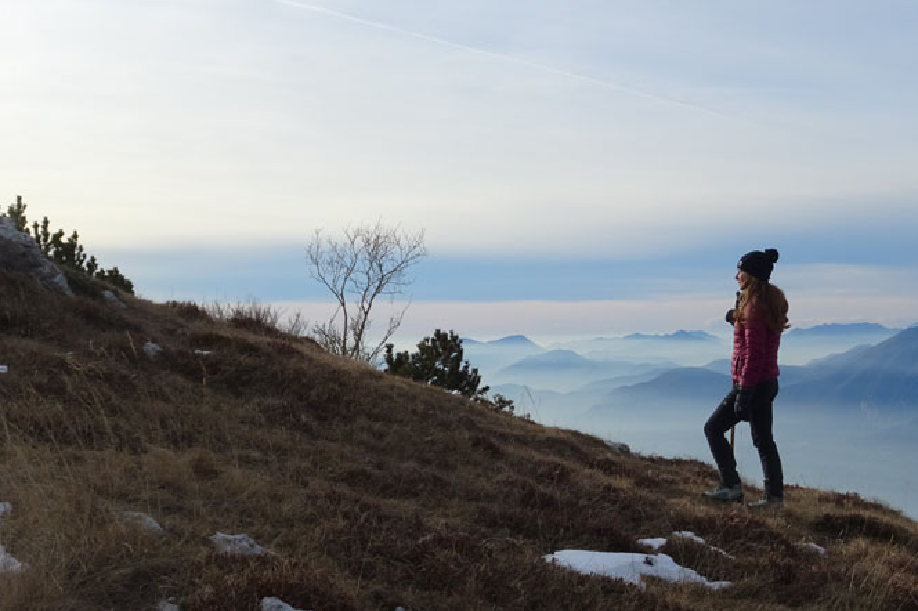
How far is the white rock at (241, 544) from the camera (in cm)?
546.1
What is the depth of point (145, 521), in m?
5.438
